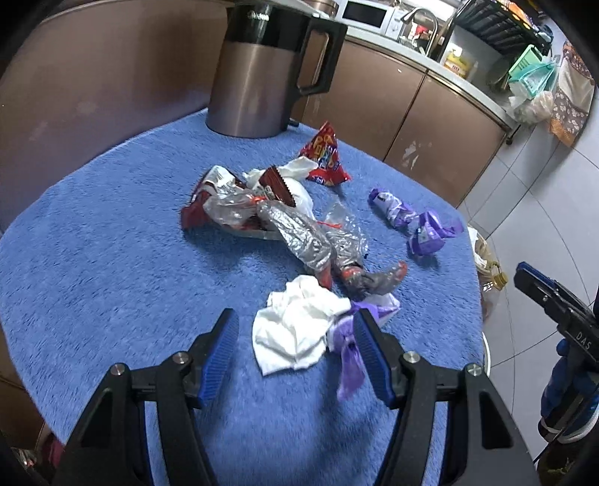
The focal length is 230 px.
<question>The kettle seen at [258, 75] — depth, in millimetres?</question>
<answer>Maybe 271 millimetres.</answer>
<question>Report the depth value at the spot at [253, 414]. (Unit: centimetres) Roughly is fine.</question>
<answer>It's 12 centimetres away.</answer>
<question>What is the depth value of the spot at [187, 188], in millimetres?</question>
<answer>It's roughly 237 millimetres from the lens.</answer>
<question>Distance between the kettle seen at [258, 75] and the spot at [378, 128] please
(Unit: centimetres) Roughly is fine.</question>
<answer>Approximately 81 centimetres.</answer>
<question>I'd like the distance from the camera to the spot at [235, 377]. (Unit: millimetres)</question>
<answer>Its depth is about 135 millimetres.</answer>
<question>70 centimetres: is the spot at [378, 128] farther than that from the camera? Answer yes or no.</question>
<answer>Yes.</answer>
